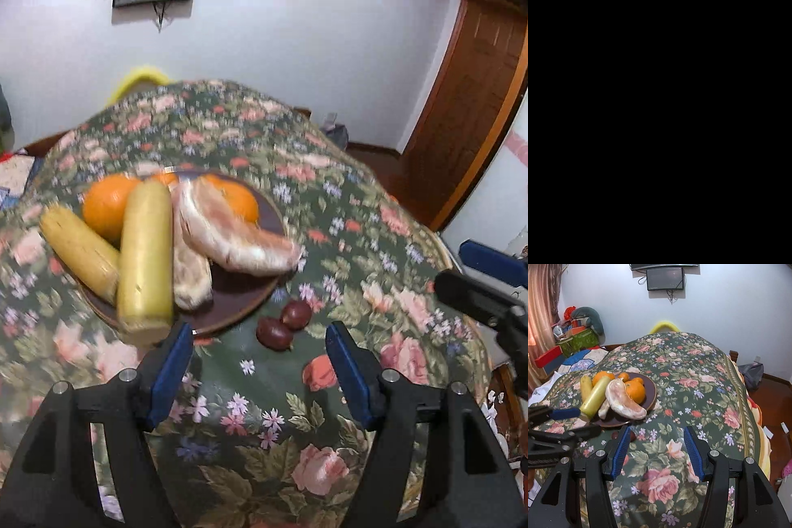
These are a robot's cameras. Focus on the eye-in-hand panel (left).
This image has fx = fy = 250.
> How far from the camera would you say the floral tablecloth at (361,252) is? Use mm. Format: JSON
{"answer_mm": 244}
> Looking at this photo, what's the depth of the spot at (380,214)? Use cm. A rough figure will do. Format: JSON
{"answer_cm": 31}
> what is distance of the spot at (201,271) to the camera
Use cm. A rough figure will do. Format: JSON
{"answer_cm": 16}
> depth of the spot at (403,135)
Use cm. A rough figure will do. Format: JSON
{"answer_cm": 182}
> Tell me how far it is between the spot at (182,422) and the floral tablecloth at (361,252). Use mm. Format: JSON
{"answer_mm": 221}
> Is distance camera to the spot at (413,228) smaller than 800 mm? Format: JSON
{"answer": true}
